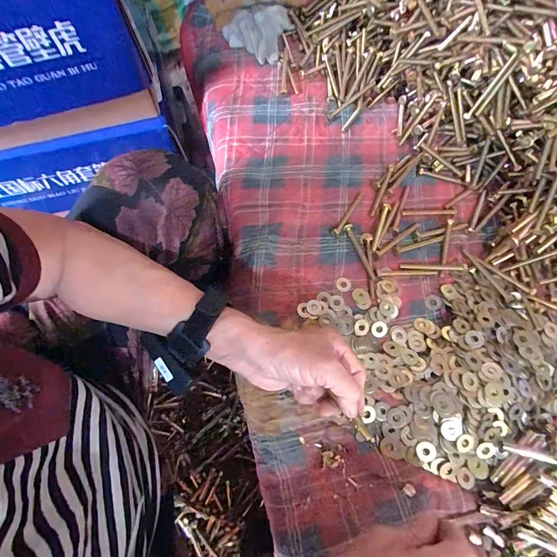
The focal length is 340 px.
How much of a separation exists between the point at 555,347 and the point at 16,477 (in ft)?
1.802

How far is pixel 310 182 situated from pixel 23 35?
1.287 ft

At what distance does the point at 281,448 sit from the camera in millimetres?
359

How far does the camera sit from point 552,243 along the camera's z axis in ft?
1.421

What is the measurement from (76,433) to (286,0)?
0.676 m

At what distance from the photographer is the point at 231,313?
0.970 ft

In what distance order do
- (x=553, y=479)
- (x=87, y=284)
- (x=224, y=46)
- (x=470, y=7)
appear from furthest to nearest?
(x=224, y=46), (x=470, y=7), (x=553, y=479), (x=87, y=284)

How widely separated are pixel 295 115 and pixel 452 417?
1.523 feet

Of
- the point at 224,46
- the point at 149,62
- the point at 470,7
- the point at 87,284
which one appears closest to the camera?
the point at 87,284

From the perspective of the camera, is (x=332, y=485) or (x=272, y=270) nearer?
(x=332, y=485)

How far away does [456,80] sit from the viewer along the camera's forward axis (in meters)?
0.487

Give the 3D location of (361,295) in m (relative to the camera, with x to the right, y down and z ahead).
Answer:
(0.106, 0.022, 0.429)

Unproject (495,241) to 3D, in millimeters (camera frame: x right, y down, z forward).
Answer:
(301, -51, 465)

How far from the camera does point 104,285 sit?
29.4 cm

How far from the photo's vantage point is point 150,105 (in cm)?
54.2

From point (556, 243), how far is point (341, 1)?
1.576 ft

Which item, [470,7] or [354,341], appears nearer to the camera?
[354,341]

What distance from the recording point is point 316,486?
13.64 inches

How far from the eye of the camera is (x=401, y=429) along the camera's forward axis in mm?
366

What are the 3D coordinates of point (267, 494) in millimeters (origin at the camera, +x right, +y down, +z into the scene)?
(-12, 229, 356)

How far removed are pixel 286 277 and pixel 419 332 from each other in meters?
0.178

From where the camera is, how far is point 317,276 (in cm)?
43.8

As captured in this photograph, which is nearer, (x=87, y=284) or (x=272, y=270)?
(x=87, y=284)
